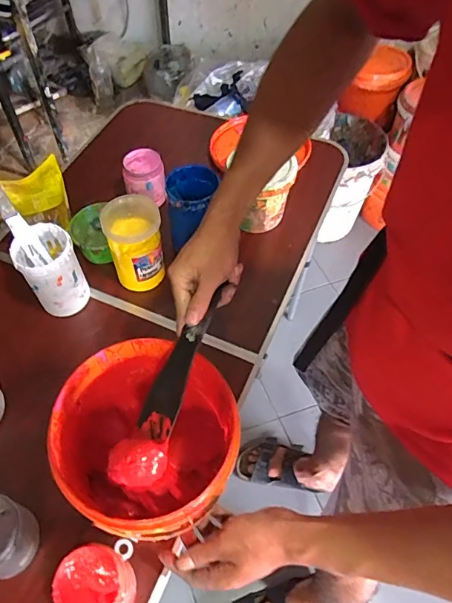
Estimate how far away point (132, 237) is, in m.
0.745
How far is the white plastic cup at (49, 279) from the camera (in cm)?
77.4
